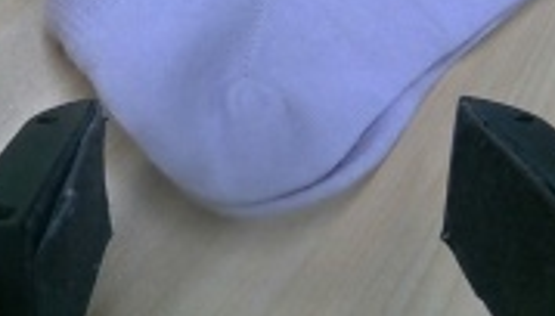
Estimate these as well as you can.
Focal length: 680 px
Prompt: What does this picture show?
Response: A pale lavender sock or pair of socks lies on a light wood-look surface, with the two dark jaws of a gripper on either side.

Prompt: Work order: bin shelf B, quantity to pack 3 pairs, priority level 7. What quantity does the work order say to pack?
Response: The work order says to pack 3 pairs.

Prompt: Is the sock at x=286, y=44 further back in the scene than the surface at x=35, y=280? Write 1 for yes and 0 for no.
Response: 1

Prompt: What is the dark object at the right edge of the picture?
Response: It is one of the gripper's jaws.

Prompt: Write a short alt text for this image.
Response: Close-up of pale purple socks on a wooden surface between two black gripper jaws.

